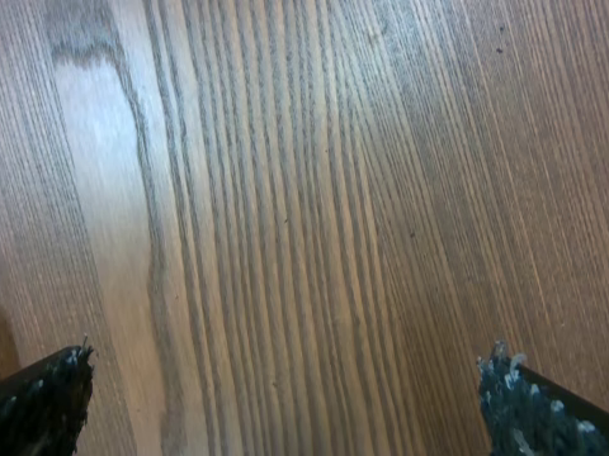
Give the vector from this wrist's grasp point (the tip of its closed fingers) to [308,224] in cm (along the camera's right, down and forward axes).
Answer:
(0.6, -3.6, 10.4)

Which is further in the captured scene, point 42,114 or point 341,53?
point 42,114

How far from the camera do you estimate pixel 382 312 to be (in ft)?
0.640

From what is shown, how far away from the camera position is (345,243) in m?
0.196

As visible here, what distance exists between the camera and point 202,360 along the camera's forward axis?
0.692 feet

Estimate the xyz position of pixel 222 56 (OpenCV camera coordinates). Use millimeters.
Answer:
(-41, -85, 202)

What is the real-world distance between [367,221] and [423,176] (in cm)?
3.2

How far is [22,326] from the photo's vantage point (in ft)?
0.751

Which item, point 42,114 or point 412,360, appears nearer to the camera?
point 412,360

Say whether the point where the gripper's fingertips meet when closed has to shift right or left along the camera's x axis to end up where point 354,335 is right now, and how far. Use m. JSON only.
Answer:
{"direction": "right", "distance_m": 0.028}

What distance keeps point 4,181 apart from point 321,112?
0.183 meters

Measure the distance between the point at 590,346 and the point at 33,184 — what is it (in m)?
0.289

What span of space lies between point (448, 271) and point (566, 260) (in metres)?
0.049

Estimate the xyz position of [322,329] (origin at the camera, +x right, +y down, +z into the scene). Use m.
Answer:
(0.009, 0.050, 0.200)

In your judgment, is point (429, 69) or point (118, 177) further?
point (118, 177)

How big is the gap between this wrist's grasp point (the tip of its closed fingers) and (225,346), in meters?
0.122

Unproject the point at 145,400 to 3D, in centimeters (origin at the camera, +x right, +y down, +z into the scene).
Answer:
(-8.6, 9.3, 21.8)

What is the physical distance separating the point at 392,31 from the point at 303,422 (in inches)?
7.55

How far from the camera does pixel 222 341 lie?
20.9 cm

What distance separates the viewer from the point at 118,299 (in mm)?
217

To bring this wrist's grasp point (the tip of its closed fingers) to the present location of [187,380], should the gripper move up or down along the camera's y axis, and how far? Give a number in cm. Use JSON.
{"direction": "down", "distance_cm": 4.6}

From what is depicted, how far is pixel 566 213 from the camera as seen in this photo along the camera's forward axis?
7.10 inches

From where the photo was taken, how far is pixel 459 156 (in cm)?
18.6

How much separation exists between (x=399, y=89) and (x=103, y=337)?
0.199 metres

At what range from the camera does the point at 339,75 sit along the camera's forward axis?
0.193 m
